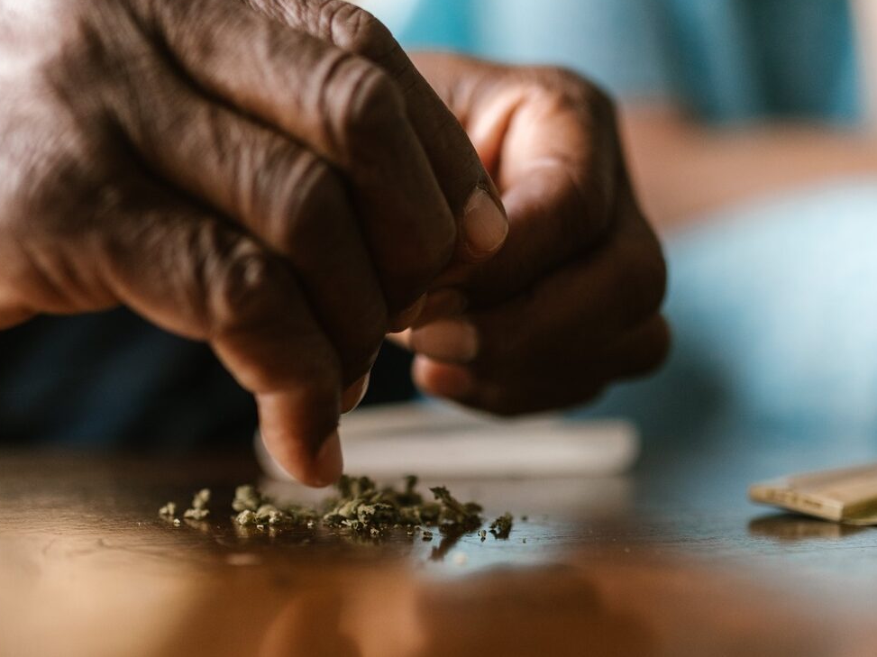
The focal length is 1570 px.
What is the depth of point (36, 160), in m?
0.274
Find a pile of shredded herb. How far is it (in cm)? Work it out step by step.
Position in the image: (353, 511)
Opposite edges: (159, 508), (512, 516)
Apparent span = √((512 - 159)² + (516 - 508)²) = 353 px
Actual span ≈ 7.4 cm
Depth = focal length × actual span / apparent span = 1570 × 7.4 / 353 = 32.9 cm
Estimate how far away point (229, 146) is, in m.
0.278
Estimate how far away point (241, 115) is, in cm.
28.3
